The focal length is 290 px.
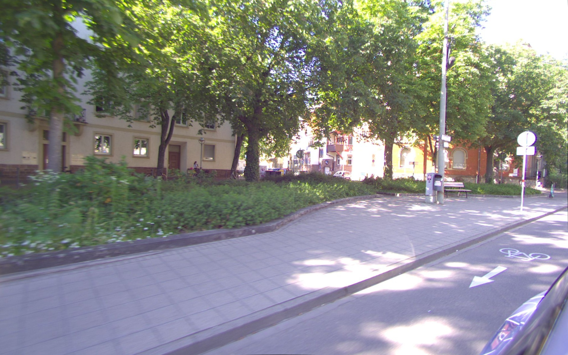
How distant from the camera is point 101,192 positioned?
5313 millimetres

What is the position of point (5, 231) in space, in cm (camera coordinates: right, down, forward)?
(-417, 84, 447)

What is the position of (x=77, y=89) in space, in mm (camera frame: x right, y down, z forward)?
(-4671, -1874, 6768)

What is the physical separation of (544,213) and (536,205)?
3.66 metres

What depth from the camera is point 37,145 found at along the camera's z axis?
1924 cm

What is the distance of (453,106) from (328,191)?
11.1 meters

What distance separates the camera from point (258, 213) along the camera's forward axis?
20.6 feet

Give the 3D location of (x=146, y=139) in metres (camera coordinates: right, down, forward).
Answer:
(-11.67, -2.94, 25.69)

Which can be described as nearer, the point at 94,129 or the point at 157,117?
the point at 94,129

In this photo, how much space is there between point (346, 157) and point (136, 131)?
41.2 metres

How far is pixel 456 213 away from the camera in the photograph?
9.97 meters

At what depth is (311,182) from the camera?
12958 mm

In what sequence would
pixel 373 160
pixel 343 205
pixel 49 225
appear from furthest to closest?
1. pixel 373 160
2. pixel 343 205
3. pixel 49 225

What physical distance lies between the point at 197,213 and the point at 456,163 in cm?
4007

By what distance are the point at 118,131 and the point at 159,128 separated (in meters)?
3.58

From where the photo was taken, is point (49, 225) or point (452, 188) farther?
point (452, 188)

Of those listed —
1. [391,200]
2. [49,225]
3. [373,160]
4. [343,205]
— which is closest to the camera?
[49,225]

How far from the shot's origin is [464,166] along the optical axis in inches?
1471

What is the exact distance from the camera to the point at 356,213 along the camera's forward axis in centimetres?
867

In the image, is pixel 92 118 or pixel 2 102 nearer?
pixel 2 102

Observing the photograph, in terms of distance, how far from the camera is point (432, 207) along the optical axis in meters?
11.3

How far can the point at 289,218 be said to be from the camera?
706 cm

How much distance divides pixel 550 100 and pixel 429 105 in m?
7.58
